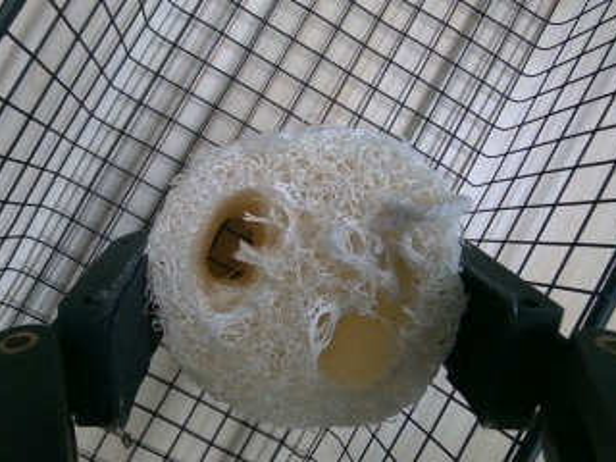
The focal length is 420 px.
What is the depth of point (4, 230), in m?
0.157
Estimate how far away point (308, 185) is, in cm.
7.7
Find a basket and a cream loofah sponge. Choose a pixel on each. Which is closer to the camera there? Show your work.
Basket: at (104, 87), depth ≈ 15.8 cm
Cream loofah sponge: at (303, 251), depth ≈ 7.7 cm
Comparison: 7.7 < 15.8
Closer to the camera: cream loofah sponge
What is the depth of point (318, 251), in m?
0.077
